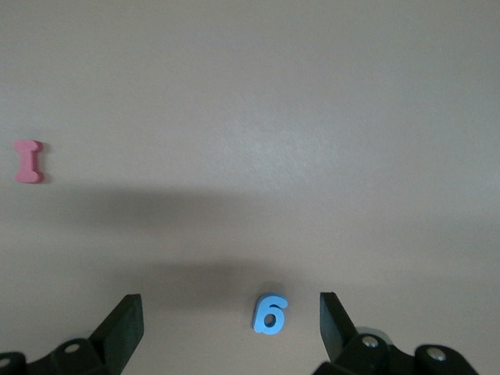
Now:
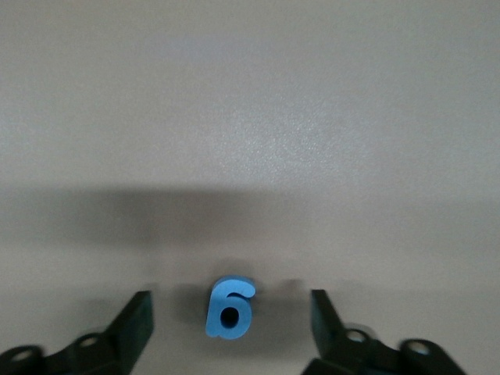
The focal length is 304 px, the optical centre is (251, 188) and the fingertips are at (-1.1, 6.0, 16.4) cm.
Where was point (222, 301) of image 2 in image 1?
[266, 309]
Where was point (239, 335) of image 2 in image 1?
[275, 332]
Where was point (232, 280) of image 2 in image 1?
[272, 296]
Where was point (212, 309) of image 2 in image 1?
[259, 314]
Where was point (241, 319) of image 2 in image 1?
[277, 321]
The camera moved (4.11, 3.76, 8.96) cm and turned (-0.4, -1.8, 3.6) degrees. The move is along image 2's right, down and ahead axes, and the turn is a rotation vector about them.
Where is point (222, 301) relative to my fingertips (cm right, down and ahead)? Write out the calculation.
In image 1: (266, 309)
Lens distortion: small
With the camera's turn undone = (266, 309) rotated by (0.4, 1.8, -3.6) degrees = (283, 305)
Disparity in x = 283 - 222 = 61 px
Pixels from centre = 283 - 251 = 32 px
Depth = (focal length * move right - pixels from centre * move ahead) / disparity = (304 * 4.11 - 32 * 8.96) / 61 = (1249.44 - 286.72) / 61 = 962.72 / 61 = 15.8 cm
Right of the camera = (x - centre x) * depth / focal length = (222 - 251) * 15.8 / 304 = -1.5 cm
Down from the camera = (y - centre y) * depth / focal length = (301 - 188) * 15.8 / 304 = 5.9 cm
Offset = (right, down, depth) - fingertips = (-1.5, 5.9, 15.8) - (-1.1, 6.0, 16.4) = (-0.4, -0.1, -0.6) cm
Is that point where the fingertips would close? yes
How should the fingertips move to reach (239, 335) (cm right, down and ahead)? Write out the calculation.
In image 1: (275, 332)
Lens distortion: small
With the camera's turn undone = (275, 332) rotated by (0.4, 1.8, -3.6) degrees = (293, 328)
Disparity in x = 293 - 239 = 54 px
Pixels from centre = 293 - 251 = 42 px
Depth = (focal length * move right - pixels from centre * move ahead) / disparity = (304 * 4.11 - 42 * 8.96) / 54 = (1249.44 - 376.32) / 54 = 873.12 / 54 = 16.2 cm
Right of the camera = (x - centre x) * depth / focal length = (239 - 251) * 16.2 / 304 = -0.6 cm
Down from the camera = (y - centre y) * depth / focal length = (335 - 188) * 16.2 / 304 = 7.8 cm
Offset = (right, down, depth) - fingertips = (-0.6, 7.8, 16.2) - (-1.1, 6.0, 16.4) = (0.5, 1.8, -0.2) cm
Is that point where the fingertips would close? no
